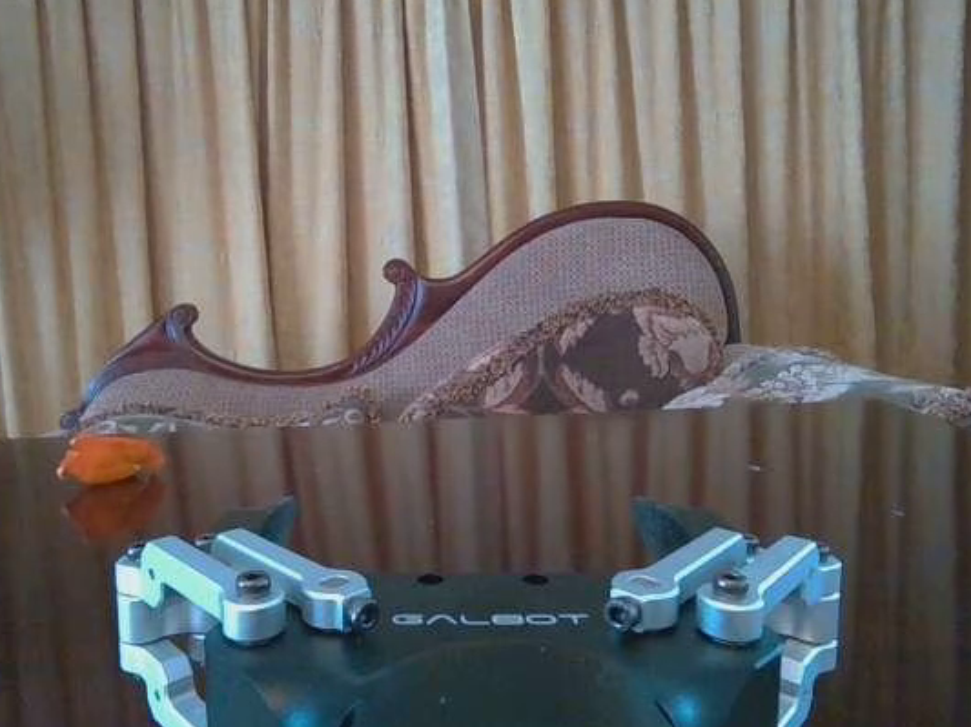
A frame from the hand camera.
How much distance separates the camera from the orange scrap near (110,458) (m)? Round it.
0.45 m.
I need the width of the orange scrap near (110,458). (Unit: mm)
32 mm.
